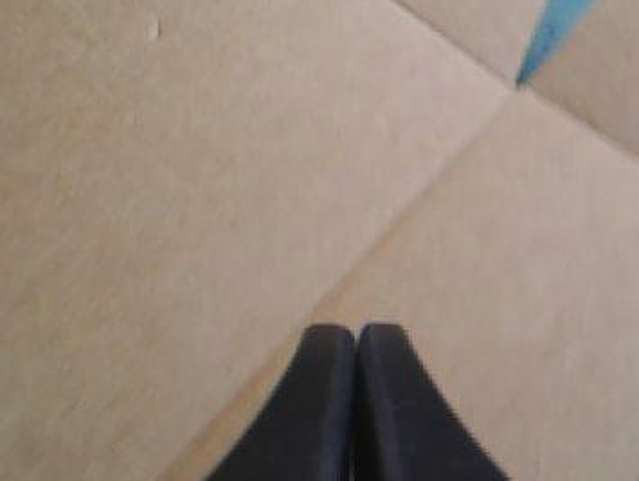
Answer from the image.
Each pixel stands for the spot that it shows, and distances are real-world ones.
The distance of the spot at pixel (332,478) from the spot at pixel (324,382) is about 1.7 cm.
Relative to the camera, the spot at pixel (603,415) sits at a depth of 27.1 cm.
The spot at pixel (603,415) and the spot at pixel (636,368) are 1.8 cm apart.
